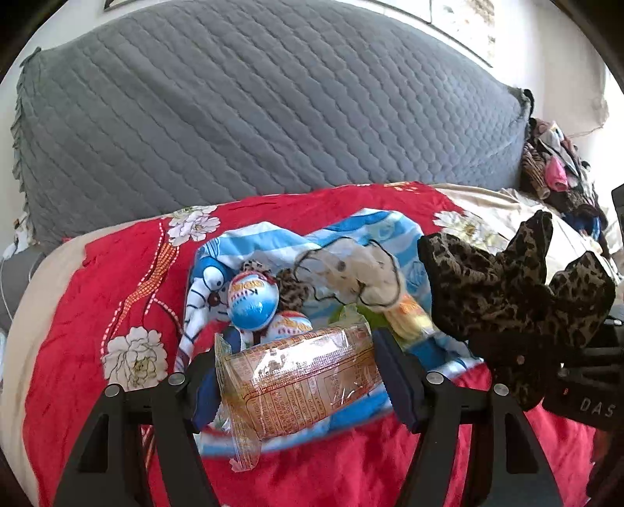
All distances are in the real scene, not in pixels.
Please compute the straight-line distance between the spot at (x=224, y=374) and the spot at (x=345, y=346). A rough figure will do. Don't use digits.
=> two inches
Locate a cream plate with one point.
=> cream plate not found
What depth would a depth sensor at the camera report for the blue-striped cloth at (x=374, y=230)? A rough figure will do. Don't use digits.
=> thirteen inches
Which is farther out, the spot at (x=264, y=85) or the leopard-print cloth at (x=506, y=296)?
=> the spot at (x=264, y=85)
Estimate depth: the spot at (x=409, y=337). A rough figure will do. Don't use digits.
=> eight inches
Find a big grey quilted cushion and give the pixel.
=> (x=253, y=110)
